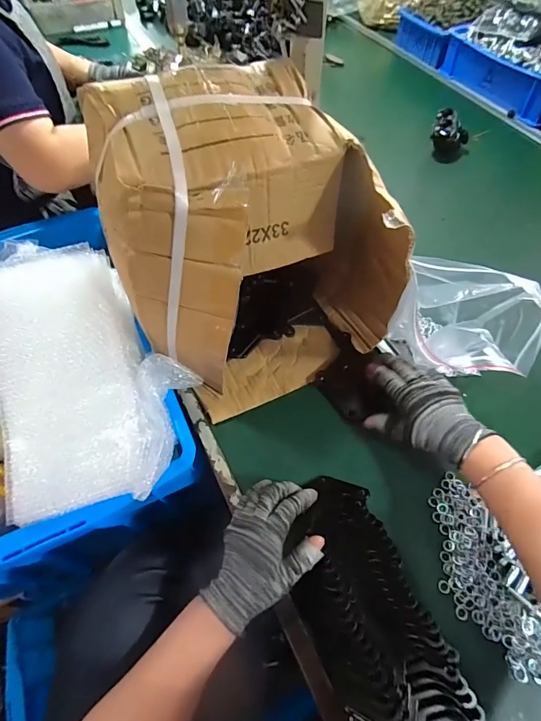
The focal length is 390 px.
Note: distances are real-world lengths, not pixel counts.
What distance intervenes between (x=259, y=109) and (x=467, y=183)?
0.621 metres

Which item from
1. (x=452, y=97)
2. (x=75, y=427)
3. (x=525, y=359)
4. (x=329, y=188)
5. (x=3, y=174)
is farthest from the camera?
(x=452, y=97)

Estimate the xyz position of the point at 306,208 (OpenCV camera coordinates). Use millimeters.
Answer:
(39, -164, 418)

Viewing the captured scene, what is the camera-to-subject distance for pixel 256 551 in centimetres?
39.0

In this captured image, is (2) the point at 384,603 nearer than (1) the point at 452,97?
Yes

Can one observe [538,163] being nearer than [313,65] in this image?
No

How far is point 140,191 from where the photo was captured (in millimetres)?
328

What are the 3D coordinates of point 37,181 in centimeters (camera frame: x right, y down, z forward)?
(-39.7, -30.5, 66.1)

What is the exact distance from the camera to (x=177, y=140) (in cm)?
34.7

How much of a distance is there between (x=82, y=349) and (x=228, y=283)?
20.9cm

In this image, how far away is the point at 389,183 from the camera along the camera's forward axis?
31.89 inches

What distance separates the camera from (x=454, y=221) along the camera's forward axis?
0.759 metres

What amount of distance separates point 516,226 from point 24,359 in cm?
86.6

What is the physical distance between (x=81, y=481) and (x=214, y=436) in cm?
16.2

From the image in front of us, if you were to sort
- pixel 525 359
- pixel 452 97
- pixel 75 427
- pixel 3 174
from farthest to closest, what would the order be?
pixel 452 97 > pixel 3 174 > pixel 75 427 > pixel 525 359

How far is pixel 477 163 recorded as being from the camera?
0.847 metres

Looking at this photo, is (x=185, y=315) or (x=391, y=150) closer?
(x=185, y=315)

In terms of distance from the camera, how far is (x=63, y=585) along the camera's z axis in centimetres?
62.9

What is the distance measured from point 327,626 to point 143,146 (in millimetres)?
489

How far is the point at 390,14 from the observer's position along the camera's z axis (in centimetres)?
119.3

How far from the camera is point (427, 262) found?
38.3cm

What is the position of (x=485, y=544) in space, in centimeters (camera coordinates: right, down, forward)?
(24.4, 20.8, 44.0)

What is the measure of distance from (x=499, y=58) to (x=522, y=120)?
0.515 ft
